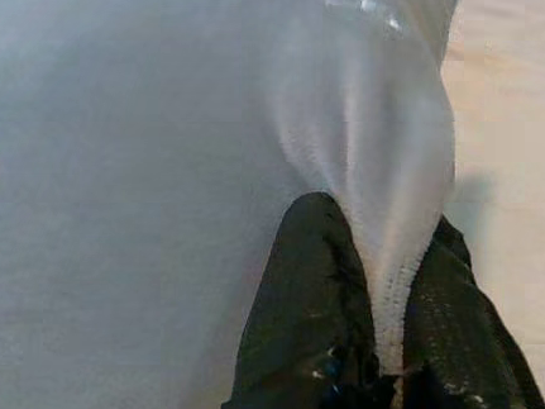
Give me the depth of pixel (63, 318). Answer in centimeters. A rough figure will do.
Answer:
The depth is 9 cm.
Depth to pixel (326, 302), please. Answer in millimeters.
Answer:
65 mm.
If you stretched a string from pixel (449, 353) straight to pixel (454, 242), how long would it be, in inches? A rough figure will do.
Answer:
I'd say 1 in.
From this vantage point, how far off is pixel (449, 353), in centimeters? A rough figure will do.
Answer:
Around 6 cm.
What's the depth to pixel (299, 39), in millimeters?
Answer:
It's roughly 124 mm from the lens.
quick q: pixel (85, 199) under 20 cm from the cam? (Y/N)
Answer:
Y
